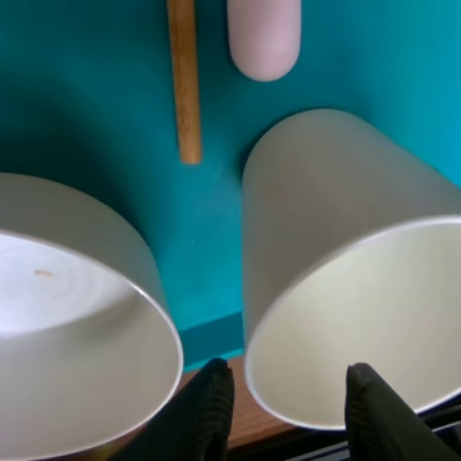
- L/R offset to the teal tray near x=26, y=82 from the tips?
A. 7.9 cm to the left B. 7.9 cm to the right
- A
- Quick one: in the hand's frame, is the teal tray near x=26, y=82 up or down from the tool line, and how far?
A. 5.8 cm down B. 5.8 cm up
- B
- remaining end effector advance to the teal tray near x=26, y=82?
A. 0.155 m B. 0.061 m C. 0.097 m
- B
